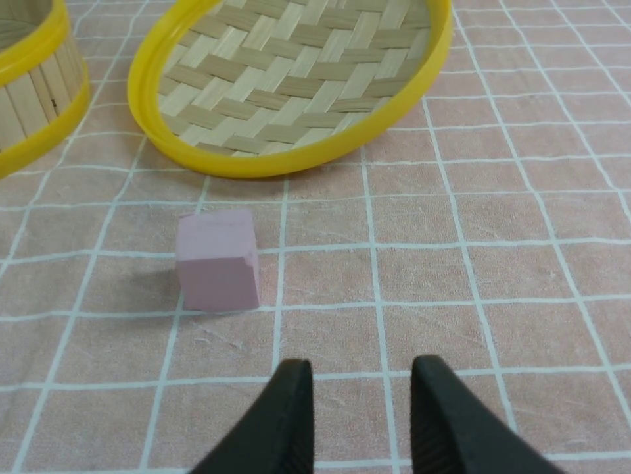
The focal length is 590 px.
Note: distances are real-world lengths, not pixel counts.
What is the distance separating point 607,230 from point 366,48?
0.652ft

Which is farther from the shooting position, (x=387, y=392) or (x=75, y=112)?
(x=75, y=112)

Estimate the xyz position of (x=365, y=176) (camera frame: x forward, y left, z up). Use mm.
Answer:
(364, -31, 37)

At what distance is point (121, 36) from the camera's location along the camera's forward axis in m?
0.534

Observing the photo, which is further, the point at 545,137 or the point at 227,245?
the point at 545,137

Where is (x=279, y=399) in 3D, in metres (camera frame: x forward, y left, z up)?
(0.096, 0.006, -0.026)

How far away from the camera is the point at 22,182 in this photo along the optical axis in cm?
37.2

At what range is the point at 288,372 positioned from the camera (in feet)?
0.353

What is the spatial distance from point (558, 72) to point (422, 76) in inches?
6.25

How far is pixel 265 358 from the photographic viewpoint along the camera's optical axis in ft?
0.869

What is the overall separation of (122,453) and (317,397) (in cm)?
7.9

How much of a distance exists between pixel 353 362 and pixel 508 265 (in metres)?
0.099

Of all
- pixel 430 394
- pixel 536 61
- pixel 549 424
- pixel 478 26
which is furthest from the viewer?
pixel 478 26

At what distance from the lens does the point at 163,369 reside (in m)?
0.263

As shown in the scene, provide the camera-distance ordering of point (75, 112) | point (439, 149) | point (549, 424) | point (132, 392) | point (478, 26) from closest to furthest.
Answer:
point (549, 424), point (132, 392), point (439, 149), point (75, 112), point (478, 26)

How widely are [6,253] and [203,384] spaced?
0.145 metres

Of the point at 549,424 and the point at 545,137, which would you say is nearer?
the point at 549,424

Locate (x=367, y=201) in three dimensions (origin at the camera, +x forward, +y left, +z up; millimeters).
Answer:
(345, -30, 21)

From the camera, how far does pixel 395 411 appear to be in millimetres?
242

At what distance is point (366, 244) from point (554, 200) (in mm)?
114

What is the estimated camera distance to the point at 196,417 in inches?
9.62

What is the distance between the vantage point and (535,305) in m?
0.280

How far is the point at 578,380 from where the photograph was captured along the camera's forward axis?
0.248m
